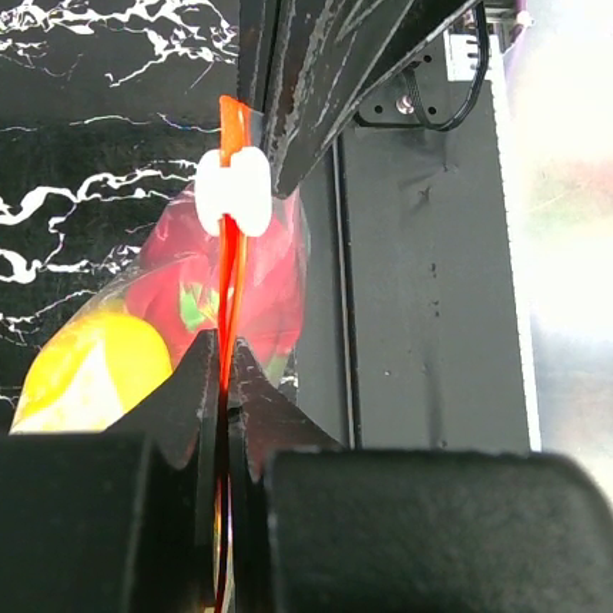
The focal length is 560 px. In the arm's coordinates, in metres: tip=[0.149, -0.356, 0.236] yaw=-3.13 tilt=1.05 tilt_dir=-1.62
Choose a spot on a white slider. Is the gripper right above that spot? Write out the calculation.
White slider: pixel (238, 188)
Where the gripper would land: (195, 366)
Error right in the image ≈ -0.004 m
Error up in the image ≈ 0.025 m
Image right, in the arm's axes = (cos(yaw), sin(yaw)) = (cos(-3.13), sin(-3.13)) = (-1.000, -0.012)
Image up, in the arm's axes = (-sin(yaw), cos(yaw)) = (0.012, -1.000)
Move = error right * image right + error up * image up = -0.004 * (-1.000, -0.012) + 0.025 * (0.012, -1.000) = (0.004, -0.025) m
Target = tip + move = (0.149, -0.356) + (0.004, -0.025) = (0.153, -0.381) m
Length of the move = sqrt(0.004^2 + (-0.025)^2) = 0.025 m
Lined up (within 0.02 m)? 0.025 >= 0.02, so no
